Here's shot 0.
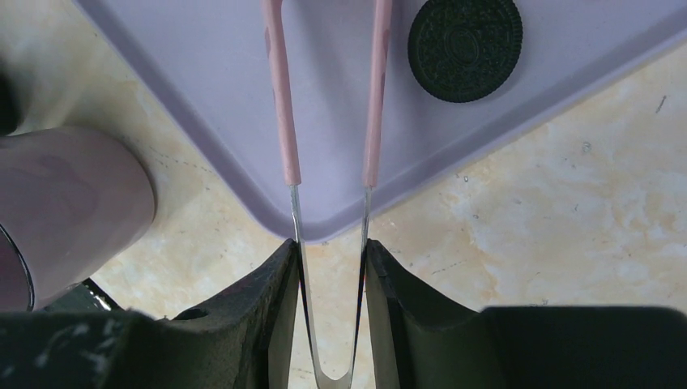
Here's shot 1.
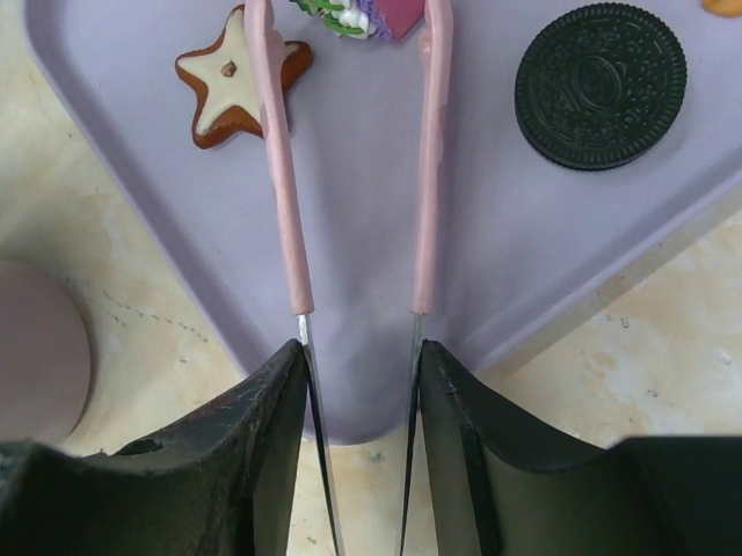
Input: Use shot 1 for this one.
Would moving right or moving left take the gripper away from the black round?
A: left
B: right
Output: A
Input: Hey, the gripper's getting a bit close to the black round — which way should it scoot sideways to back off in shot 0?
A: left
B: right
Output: A
